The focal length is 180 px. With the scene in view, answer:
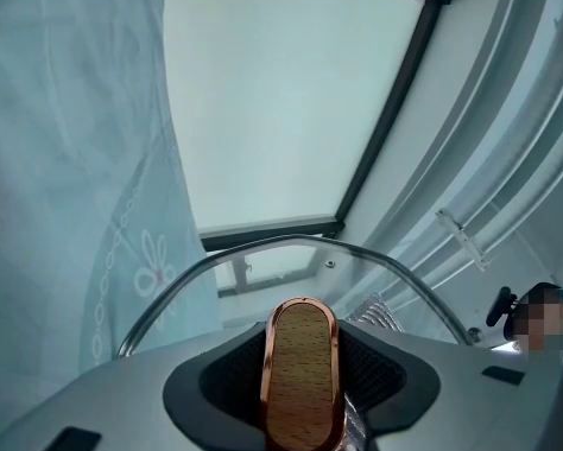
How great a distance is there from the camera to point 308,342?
81 millimetres

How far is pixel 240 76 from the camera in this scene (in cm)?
62.2

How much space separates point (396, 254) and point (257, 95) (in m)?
1.397

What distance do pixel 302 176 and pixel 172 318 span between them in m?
1.018

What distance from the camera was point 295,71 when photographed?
2.143 ft

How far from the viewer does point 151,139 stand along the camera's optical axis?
0.906 ft

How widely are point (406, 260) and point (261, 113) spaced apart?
133.9 cm

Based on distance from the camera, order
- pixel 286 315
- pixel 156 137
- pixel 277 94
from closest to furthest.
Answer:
1. pixel 286 315
2. pixel 156 137
3. pixel 277 94

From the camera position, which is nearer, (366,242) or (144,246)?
(144,246)

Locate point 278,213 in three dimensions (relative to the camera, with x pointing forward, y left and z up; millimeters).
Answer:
(1298, 22, 90)

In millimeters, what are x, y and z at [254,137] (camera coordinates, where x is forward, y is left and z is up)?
(843, 137, 437)

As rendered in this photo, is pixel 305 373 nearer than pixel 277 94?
Yes

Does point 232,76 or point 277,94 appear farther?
point 277,94

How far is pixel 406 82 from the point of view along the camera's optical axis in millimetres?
696

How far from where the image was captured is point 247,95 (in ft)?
2.260

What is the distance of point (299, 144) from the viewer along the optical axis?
93.8 centimetres

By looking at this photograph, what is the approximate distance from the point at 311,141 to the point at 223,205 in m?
0.648

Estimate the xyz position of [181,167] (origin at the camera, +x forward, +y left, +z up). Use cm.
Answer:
(50.8, 30.7, 17.6)

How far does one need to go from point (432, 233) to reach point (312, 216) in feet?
2.925

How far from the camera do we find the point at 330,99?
2.561 feet

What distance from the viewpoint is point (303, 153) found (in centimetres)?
99.1

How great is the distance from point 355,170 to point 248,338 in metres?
1.317

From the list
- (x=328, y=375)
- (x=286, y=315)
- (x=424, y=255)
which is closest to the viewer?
(x=328, y=375)
